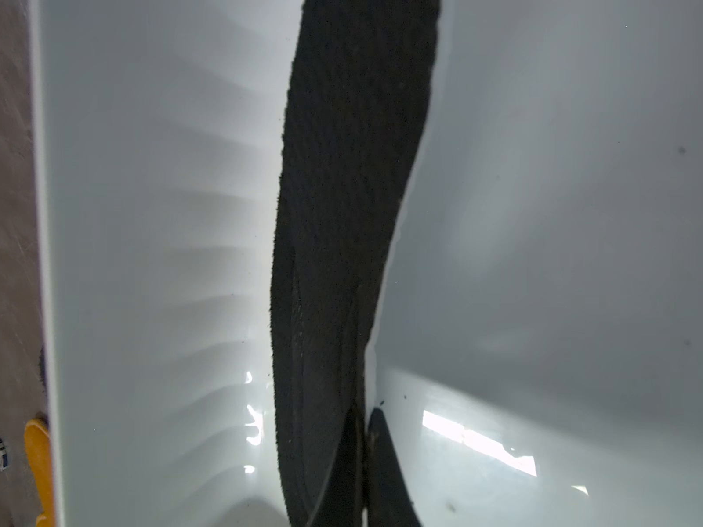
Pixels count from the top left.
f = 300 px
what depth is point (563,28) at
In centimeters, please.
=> 8.1cm
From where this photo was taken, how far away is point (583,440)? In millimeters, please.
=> 90mm
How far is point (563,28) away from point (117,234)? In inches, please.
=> 6.1in
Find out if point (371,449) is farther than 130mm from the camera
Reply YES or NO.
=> NO
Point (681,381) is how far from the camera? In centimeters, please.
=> 7.7cm
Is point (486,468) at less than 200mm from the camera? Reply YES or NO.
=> YES
